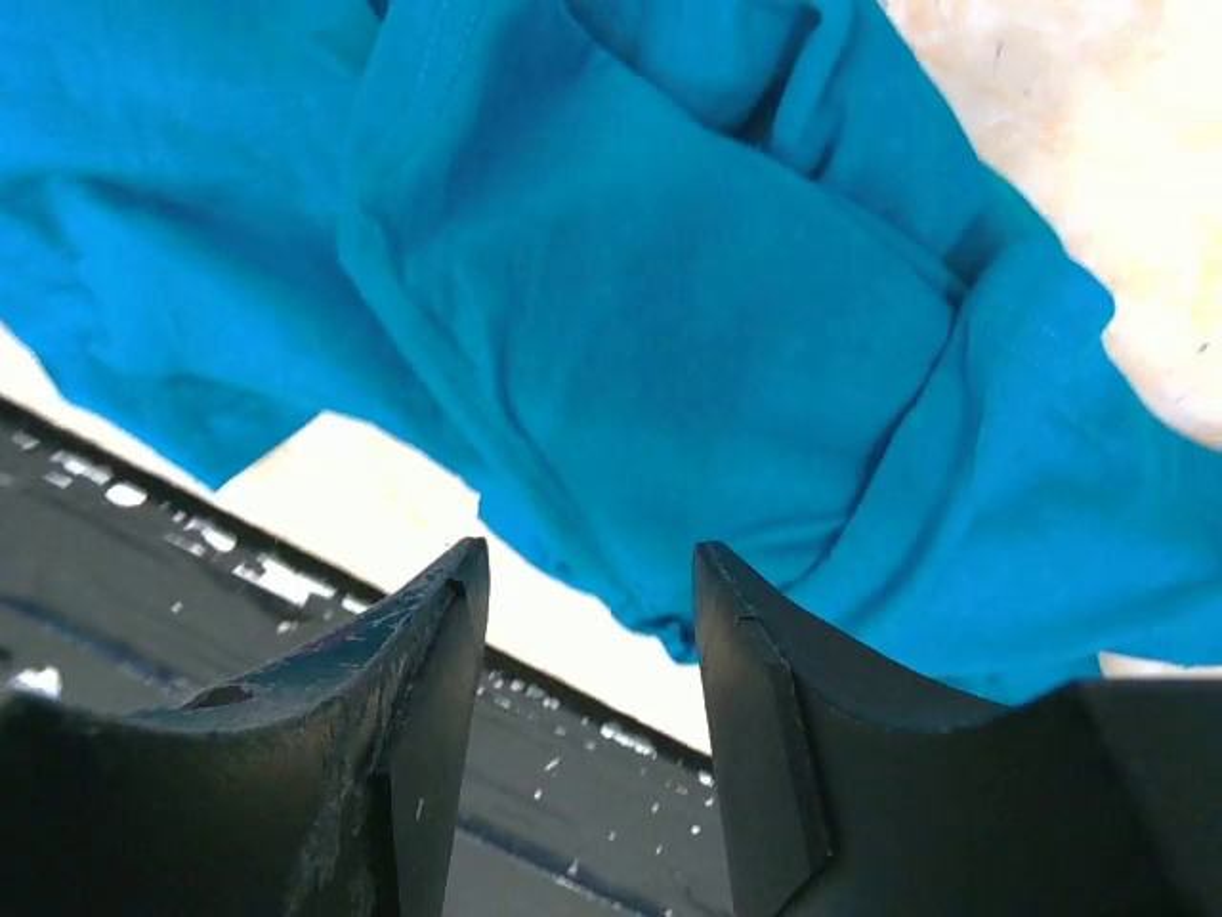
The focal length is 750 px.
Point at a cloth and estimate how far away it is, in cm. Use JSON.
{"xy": [680, 268], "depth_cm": 16.6}
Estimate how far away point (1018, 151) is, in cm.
20.4
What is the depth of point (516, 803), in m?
0.27
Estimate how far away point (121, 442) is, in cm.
24.9
